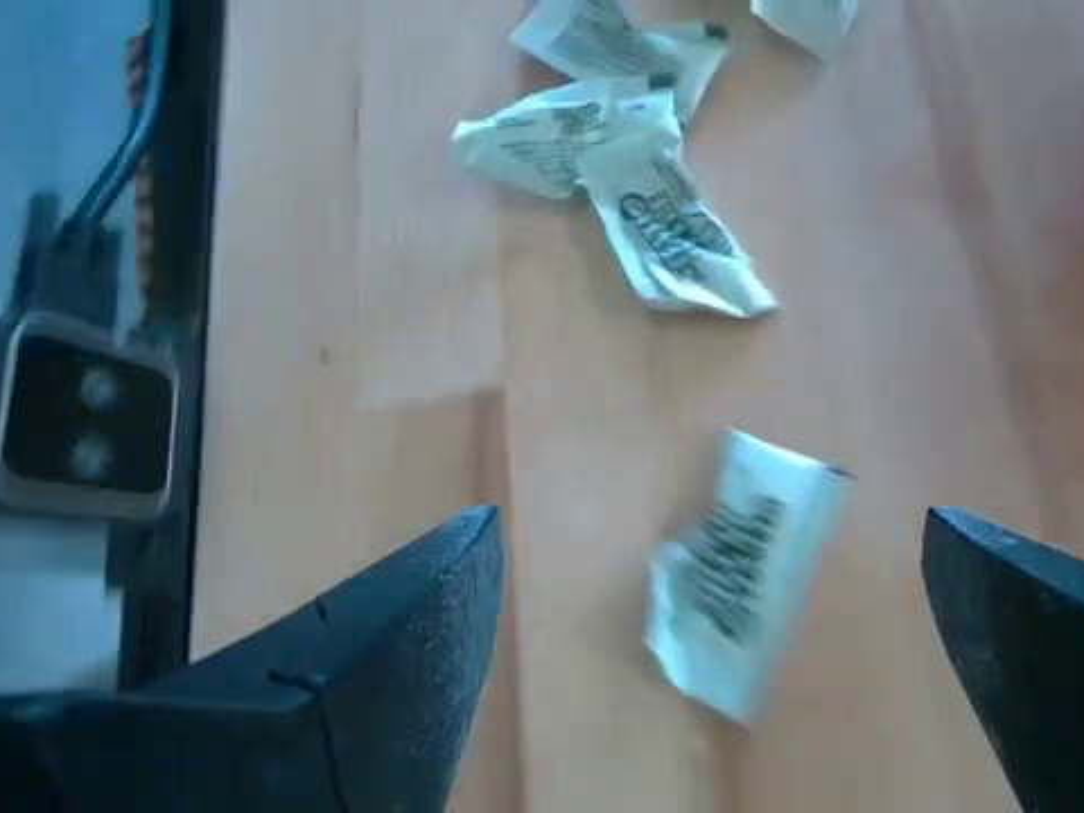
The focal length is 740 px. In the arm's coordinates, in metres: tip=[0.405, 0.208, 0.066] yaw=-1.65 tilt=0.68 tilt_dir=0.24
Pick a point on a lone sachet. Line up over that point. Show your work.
Lone sachet: at (744, 572)
Going straight down, the gripper lands at: (764, 562)
Offset right in the picture ≈ -0.005 m
Offset up in the picture ≈ -0.001 m
Picture right, in the arm's axes = (cos(yaw), sin(yaw)) = (cos(-1.65), sin(-1.65)) = (-0.079, -0.997)
Picture up, in the arm's axes = (-sin(yaw), cos(yaw)) = (0.997, -0.079)
Move = offset right * picture right + offset up * picture up = -0.005 * (-0.079, -0.997) + (-0.001) * (0.997, -0.079) = (-0.001, 0.005) m
Goal = tip + move = (0.405, 0.208) + (-0.001, 0.005) = (0.404, 0.213) m
Length of the move = sqrt((-0.001)^2 + 0.005^2) = 0.005 m
Lined up before the move (within 0.02 m)? 0.005 < 0.02, so yes
